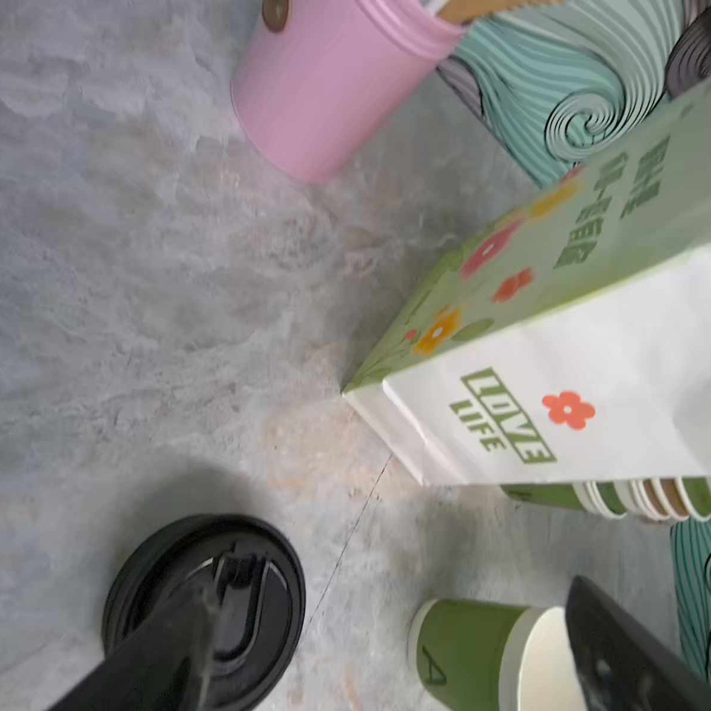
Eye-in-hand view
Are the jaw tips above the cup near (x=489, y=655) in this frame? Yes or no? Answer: yes
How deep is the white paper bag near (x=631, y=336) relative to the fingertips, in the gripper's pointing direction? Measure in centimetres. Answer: 9.2
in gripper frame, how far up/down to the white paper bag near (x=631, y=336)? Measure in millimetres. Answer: 21 up
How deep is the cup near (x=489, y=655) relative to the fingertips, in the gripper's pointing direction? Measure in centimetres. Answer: 8.5
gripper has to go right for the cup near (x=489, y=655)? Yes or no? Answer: yes
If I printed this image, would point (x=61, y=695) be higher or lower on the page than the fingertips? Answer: lower
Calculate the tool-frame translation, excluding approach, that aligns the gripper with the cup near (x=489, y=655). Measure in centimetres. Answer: 6.1 right and 18.1 down
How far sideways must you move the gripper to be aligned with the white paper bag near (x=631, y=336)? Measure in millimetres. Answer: 101 right
